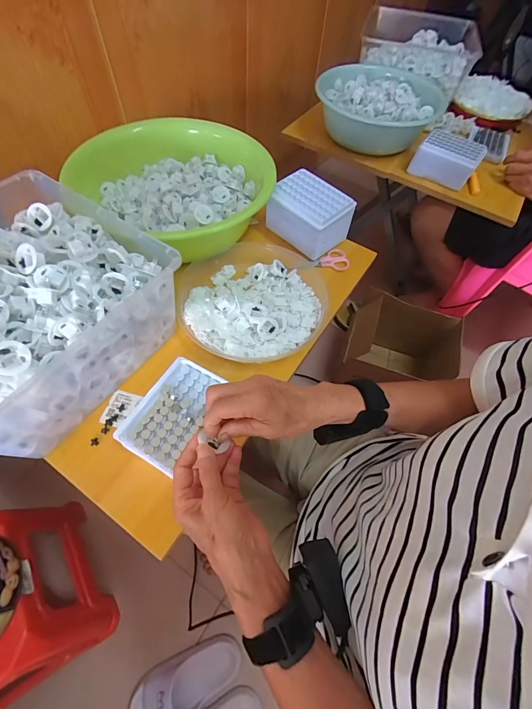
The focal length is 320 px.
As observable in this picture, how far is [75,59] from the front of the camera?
21.80 inches

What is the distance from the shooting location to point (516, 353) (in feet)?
0.948

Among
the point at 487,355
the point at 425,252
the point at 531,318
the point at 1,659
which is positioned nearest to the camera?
the point at 487,355

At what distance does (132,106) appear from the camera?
2.326 ft

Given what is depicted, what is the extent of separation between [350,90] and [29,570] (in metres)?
1.209

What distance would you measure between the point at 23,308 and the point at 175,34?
0.742 metres

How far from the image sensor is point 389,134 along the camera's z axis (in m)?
0.732

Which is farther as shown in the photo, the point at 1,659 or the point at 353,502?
the point at 1,659

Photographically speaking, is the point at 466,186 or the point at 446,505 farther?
the point at 466,186

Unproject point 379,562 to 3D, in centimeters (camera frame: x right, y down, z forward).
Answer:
(8.5, 15.6, 24.0)

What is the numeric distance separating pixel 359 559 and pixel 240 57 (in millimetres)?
1137

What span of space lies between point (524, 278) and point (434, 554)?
0.886m

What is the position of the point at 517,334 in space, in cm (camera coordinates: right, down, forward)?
(97.3, -7.7, 124.4)

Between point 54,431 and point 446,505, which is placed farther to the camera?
point 54,431

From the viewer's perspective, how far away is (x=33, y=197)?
0.503 meters

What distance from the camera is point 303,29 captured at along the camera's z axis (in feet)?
3.227

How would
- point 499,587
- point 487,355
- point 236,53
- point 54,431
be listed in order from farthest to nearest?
point 236,53 > point 54,431 > point 487,355 > point 499,587

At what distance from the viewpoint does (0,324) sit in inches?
13.09

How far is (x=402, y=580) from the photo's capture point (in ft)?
0.695

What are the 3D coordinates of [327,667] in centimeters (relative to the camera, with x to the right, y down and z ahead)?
(4.8, 24.4, 25.0)

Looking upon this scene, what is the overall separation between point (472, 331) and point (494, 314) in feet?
0.311

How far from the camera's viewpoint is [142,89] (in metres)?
0.715

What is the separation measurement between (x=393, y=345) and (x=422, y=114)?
2.035 feet
